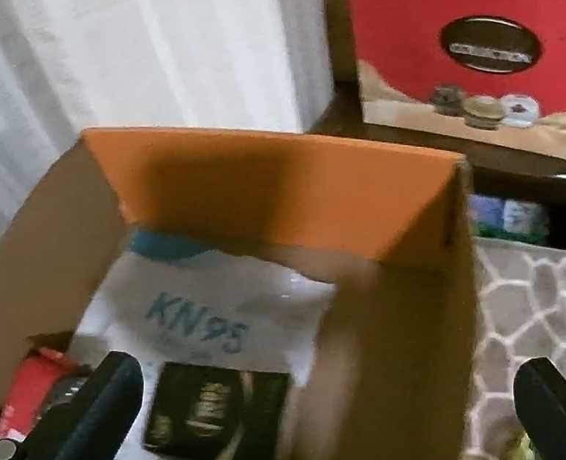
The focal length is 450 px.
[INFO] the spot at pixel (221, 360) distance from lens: 25 cm
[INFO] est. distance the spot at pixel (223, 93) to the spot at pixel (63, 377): 30 cm
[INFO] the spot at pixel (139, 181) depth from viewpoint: 29 cm
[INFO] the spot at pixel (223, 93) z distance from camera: 43 cm
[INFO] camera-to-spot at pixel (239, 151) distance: 24 cm
